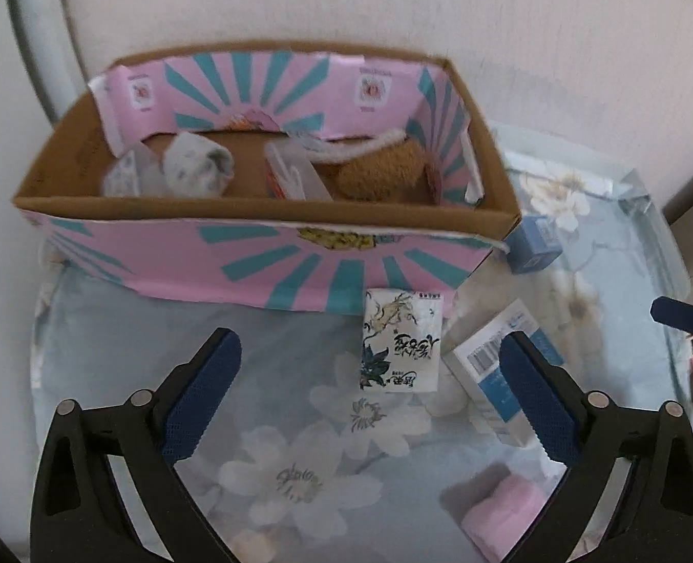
Please report the distance between the lens and the point at column 279, row 304.
A: 8.6in B: 3.4in C: 2.2in D: 5.4in

A

How much deeper does the point at column 545, row 168 sit in the image than the point at column 183, row 209?
A: 3.2in B: 6.9in

B

Say whether the point at column 272, row 299 is located less than 20in from the camera that shot this.
A: Yes B: No

A

Find the depth of the point at column 512, row 499.
A: 3.9in B: 6.5in

B

Depth-wise, which is further back, the point at column 195, row 283 or the point at column 375, row 232?
A: the point at column 195, row 283 B: the point at column 375, row 232

A

